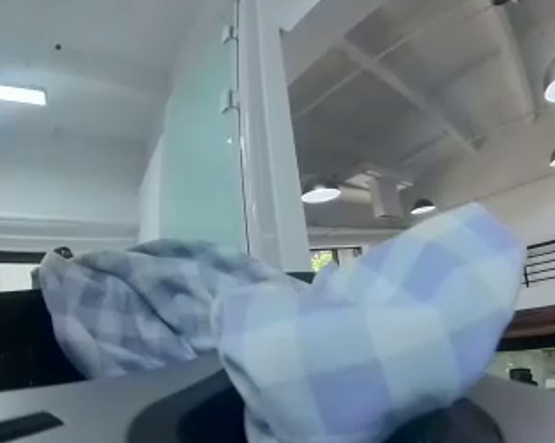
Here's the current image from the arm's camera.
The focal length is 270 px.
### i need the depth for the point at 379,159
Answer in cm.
about 469 centimeters

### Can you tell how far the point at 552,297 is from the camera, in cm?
about 356 centimeters

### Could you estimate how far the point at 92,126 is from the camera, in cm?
about 287 centimeters

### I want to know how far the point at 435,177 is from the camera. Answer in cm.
about 542 centimeters

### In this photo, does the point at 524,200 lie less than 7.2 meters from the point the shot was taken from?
yes

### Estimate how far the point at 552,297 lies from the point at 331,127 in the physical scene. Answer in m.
about 5.55 meters

